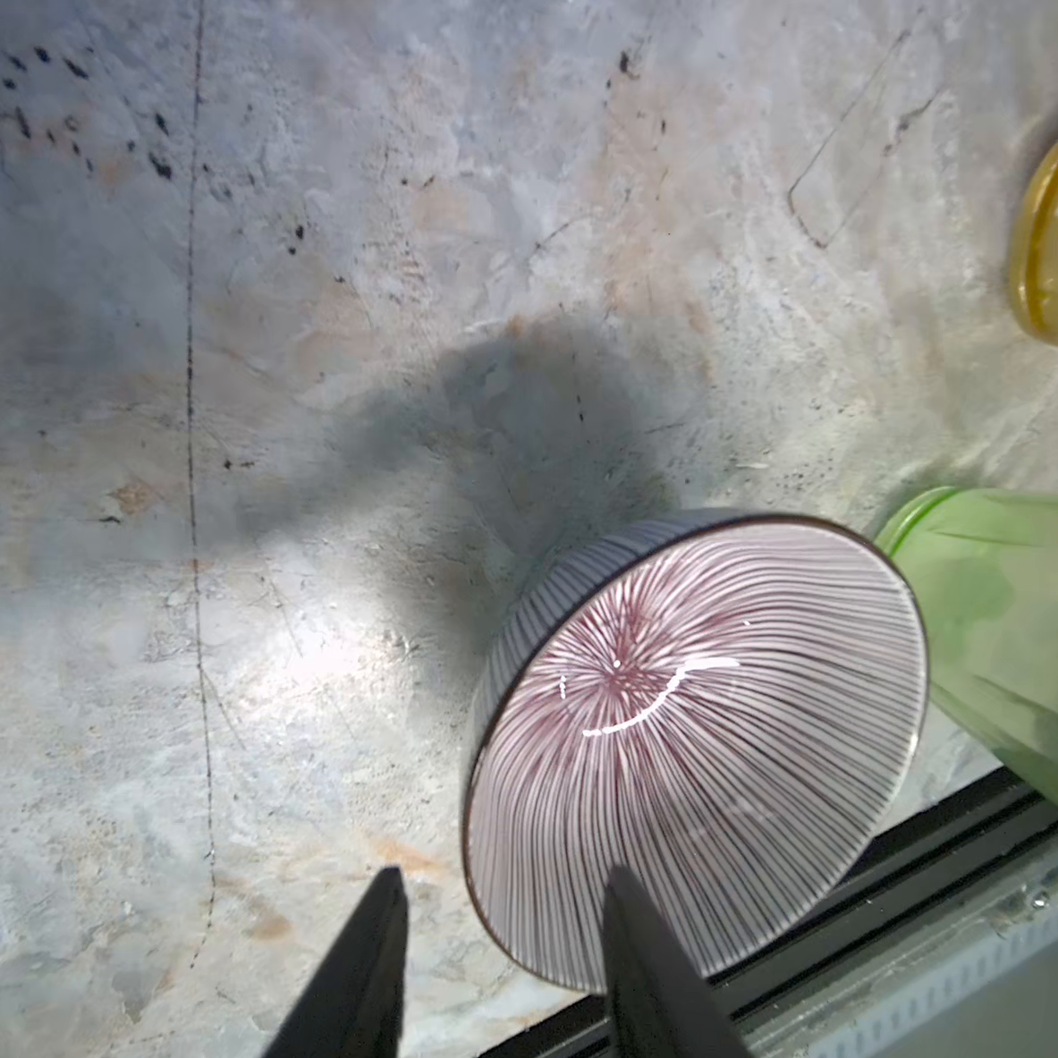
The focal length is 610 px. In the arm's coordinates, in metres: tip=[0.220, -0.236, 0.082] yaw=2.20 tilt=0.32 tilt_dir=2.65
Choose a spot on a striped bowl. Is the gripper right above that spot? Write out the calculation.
Striped bowl: pixel (697, 725)
Going straight down, the gripper lands at: (416, 659)
Offset right in the image ~ 0.075 m
Offset up in the image ~ -0.020 m
Image right, in the arm's axes = (cos(yaw), sin(yaw)) = (cos(2.20), sin(2.20)) = (-0.589, 0.808)
Image up, in the arm's axes = (-sin(yaw), cos(yaw)) = (-0.808, -0.589)
Move = offset right * image right + offset up * image up = 0.075 * (-0.589, 0.808) + (-0.020) * (-0.808, -0.589) = (-0.028, 0.072) m
New position = tip + move = (0.220, -0.236) + (-0.028, 0.072) = (0.192, -0.164) m
Length of the move = sqrt((-0.028)**2 + 0.072**2) = 0.077 m
Lined up (within 0.02 m)? 0.077 >= 0.02, so no
